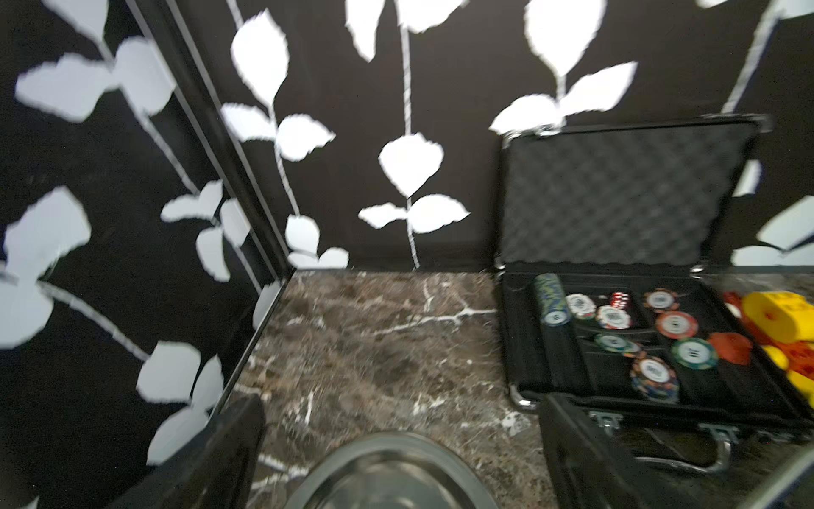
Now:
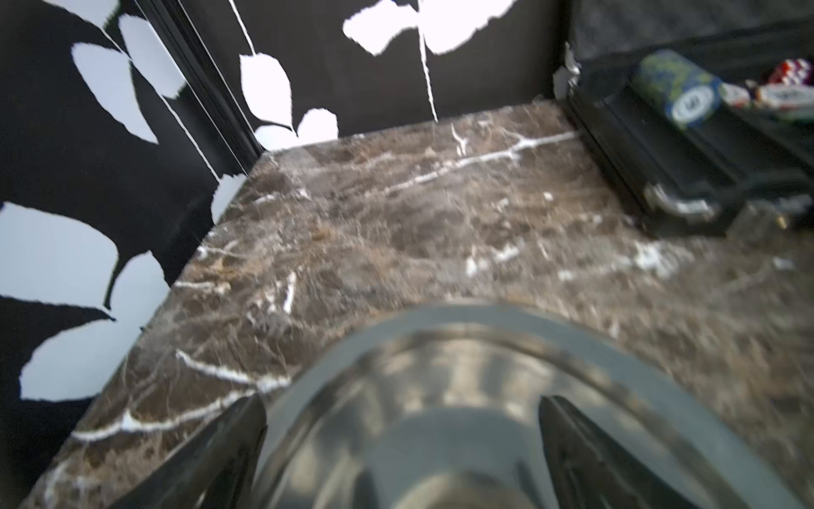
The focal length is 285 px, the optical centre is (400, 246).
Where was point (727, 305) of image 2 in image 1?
[535, 460]
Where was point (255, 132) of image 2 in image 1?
[288, 255]
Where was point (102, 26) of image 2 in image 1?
[212, 215]
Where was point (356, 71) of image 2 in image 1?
[364, 233]
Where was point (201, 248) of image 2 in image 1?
[251, 359]
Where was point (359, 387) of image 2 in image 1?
[346, 481]
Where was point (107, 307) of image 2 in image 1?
[190, 398]
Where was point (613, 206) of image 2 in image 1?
[502, 380]
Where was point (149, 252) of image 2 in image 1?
[216, 355]
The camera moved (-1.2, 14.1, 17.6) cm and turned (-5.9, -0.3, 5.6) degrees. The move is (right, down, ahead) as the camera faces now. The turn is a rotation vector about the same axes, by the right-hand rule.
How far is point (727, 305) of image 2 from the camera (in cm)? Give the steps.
In image 1: (535, 460)
Lens distortion: small, but non-square pixels can throw off triangulation
Depth ≈ 15.8 cm
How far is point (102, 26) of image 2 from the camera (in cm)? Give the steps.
In image 1: (212, 215)
Lens distortion: small, but non-square pixels can throw off triangulation
Depth ≈ 28.1 cm
